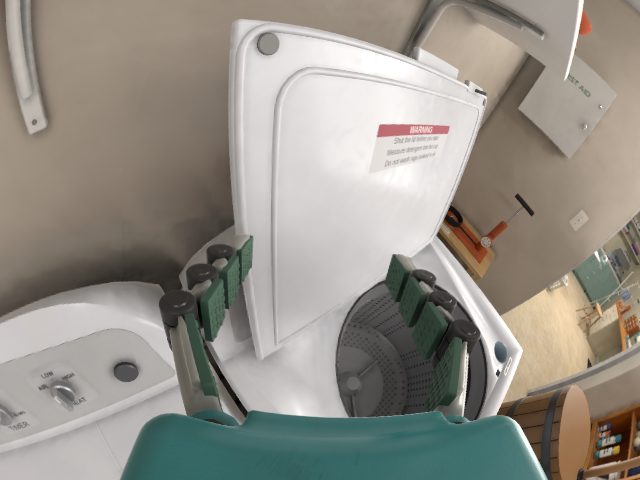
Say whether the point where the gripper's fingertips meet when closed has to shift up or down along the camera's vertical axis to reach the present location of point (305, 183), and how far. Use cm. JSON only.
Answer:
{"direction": "up", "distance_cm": 6.8}

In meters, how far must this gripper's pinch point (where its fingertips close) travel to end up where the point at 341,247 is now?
0.188

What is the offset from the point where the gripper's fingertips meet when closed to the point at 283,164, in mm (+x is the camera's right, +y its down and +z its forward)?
(-31, -78, 46)

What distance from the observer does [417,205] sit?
44.2 cm

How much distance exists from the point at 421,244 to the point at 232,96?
58.3 cm

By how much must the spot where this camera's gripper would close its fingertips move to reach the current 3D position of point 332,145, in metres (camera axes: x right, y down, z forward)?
(0.010, -0.103, 0.069)

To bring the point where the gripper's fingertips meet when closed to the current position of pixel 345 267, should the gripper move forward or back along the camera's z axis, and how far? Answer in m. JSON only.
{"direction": "forward", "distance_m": 0.229}

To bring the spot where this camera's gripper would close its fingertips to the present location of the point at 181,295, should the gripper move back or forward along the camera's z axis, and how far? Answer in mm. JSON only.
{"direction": "back", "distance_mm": 66}

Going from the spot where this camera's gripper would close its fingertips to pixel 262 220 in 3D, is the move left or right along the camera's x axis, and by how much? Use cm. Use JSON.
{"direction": "left", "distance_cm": 5.1}

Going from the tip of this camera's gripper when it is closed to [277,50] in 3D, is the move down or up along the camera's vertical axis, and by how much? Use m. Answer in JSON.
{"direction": "up", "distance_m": 0.142}

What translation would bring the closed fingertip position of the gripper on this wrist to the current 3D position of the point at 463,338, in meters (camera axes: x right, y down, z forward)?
(0.056, 0.022, -0.064)

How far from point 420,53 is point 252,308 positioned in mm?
356

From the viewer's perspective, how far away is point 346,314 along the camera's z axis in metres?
0.488

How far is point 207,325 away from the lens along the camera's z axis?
89 mm

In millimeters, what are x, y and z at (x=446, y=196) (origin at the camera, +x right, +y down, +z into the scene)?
(304, -105, 548)

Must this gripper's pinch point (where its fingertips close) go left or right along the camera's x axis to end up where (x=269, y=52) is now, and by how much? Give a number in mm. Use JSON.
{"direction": "left", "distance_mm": 34}

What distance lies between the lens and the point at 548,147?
2.907 ft

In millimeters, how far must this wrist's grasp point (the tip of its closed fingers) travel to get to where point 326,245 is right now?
158

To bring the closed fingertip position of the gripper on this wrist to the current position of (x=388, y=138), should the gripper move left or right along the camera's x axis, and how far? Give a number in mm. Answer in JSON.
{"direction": "right", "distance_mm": 77}

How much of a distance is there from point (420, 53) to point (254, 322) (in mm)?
381
